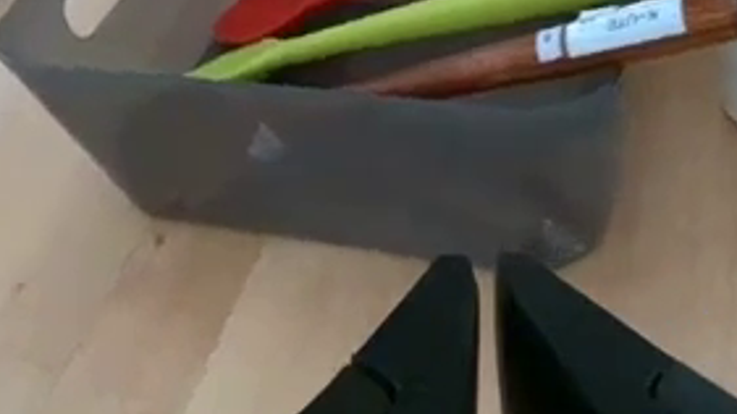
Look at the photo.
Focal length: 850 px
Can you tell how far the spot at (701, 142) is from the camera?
Around 280 mm.
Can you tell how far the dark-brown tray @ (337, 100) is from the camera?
Around 218 mm.
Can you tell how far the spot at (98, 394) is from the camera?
Around 271 mm.
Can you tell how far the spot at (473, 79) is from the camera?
Around 218 mm.
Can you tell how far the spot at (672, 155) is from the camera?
Around 279 mm.
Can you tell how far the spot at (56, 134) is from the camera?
Around 351 mm.
